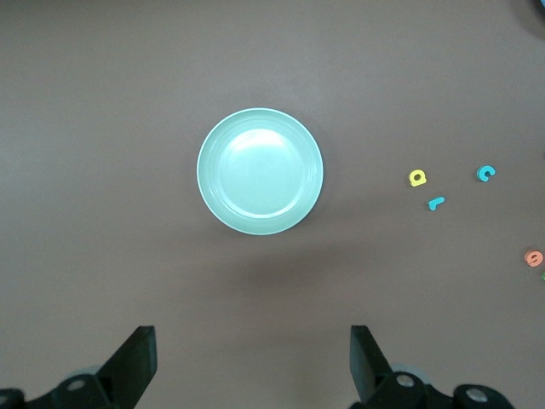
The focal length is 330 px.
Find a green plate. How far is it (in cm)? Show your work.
Position in the image: (260, 166)
Endpoints: (259, 108), (259, 234)
Size in the image = 234 − 108 = 126 px
Real size ≈ 19.8 cm
Distance = focal length × real size ÷ size in the image = 330 × 19.8 ÷ 126 = 51.9 cm
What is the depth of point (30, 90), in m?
0.529
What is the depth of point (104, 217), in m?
0.562
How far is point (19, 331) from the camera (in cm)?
60.3
